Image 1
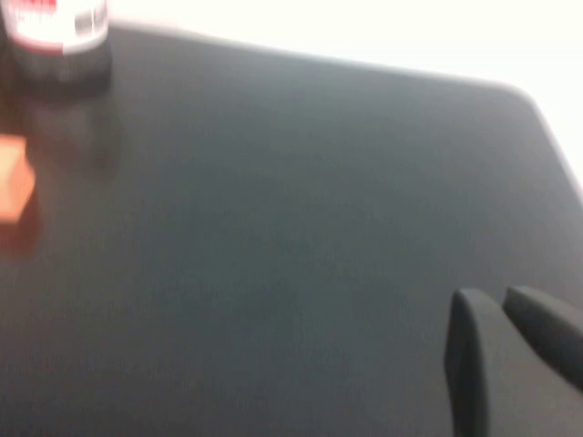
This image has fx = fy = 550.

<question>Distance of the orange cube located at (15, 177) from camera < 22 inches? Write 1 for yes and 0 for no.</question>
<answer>1</answer>
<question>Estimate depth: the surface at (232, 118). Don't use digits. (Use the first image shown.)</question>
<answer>eighteen inches</answer>
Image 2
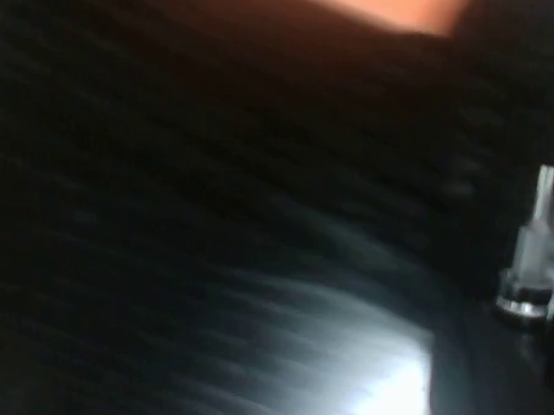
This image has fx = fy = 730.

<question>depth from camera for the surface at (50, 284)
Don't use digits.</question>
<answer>five inches</answer>
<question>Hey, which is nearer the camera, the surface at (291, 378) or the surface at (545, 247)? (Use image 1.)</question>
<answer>the surface at (291, 378)</answer>
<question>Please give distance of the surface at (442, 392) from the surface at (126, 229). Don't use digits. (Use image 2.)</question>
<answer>two inches</answer>
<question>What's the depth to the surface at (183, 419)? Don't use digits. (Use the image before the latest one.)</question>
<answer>ten inches</answer>
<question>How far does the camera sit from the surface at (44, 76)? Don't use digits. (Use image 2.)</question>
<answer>four inches</answer>
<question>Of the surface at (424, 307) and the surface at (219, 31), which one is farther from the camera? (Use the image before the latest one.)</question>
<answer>the surface at (219, 31)</answer>
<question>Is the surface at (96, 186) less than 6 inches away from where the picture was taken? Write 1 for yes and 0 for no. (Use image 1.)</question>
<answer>0</answer>
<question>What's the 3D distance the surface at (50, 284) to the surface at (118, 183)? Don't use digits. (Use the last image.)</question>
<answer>one inch</answer>
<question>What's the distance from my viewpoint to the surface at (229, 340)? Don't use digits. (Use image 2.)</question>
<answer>five inches</answer>
